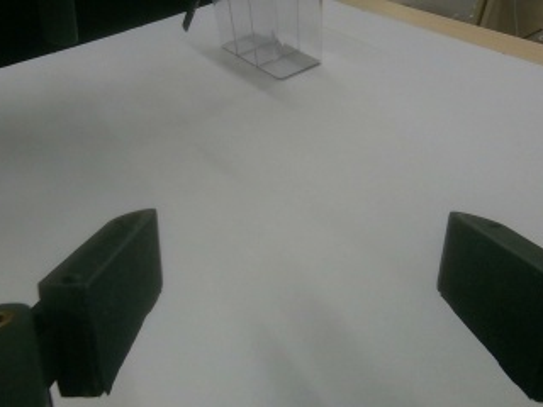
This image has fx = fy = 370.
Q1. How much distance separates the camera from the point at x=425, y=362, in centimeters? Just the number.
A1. 18.5

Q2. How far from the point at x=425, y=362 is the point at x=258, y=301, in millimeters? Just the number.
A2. 92

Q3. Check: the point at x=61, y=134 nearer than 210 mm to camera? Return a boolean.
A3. false

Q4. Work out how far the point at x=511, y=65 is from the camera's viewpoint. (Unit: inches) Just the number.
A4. 14.8

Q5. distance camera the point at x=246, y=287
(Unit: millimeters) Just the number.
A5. 222

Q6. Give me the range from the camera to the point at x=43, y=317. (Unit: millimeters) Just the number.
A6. 64

